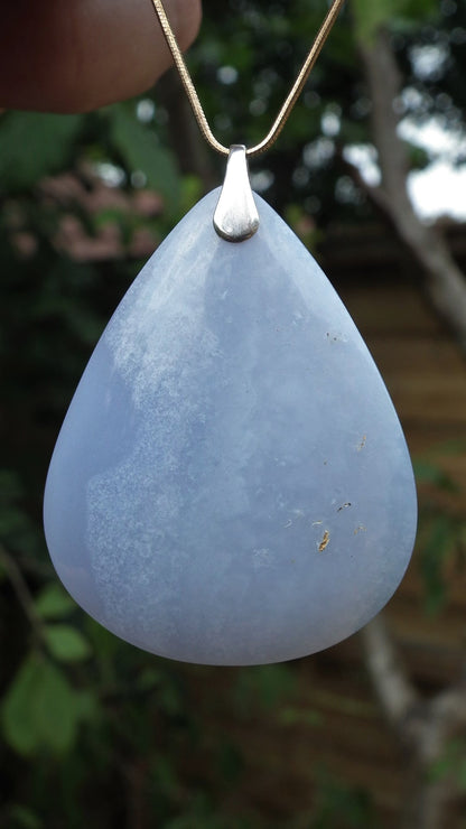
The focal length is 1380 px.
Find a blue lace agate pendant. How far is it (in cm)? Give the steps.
Position in the image: (229, 453)
Opposite edges: (233, 148), (233, 663)
Size in pixels = 663 - 148 = 515 px
True size ≈ 5.3 cm
Depth = focal length · true size / size in pixels = 1380 · 5.3 / 515 = 14.2 cm
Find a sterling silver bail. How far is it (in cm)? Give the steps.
Position in the image: (236, 199)
Opposite edges: (235, 241), (238, 143)
Size in pixels = √((238 - 235)² + (241 - 143)²) = 98 px
True size ≈ 1.0 cm
Depth = focal length · true size / size in pixels = 1380 · 1.0 / 98 = 14.1 cm
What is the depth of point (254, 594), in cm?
13.8
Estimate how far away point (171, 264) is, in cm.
14.5
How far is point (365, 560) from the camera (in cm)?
14.2
